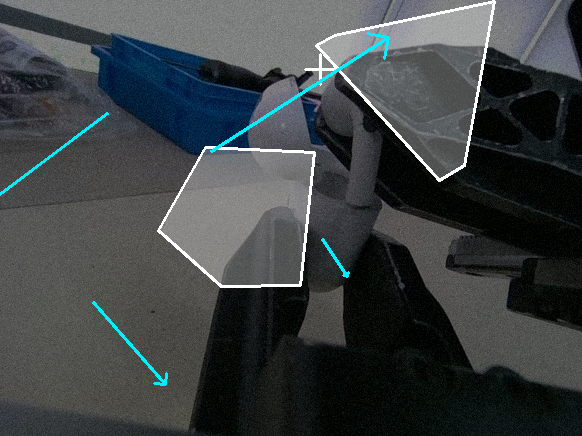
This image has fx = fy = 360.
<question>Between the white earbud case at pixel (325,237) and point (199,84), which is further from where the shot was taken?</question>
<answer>point (199,84)</answer>
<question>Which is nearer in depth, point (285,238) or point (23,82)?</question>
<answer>point (285,238)</answer>
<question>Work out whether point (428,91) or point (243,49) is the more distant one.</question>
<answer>point (243,49)</answer>
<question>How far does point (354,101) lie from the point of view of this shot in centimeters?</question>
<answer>6.1</answer>
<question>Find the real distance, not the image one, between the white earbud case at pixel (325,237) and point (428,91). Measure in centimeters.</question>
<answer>3.4</answer>
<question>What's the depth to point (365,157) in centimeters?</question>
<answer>6.9</answer>
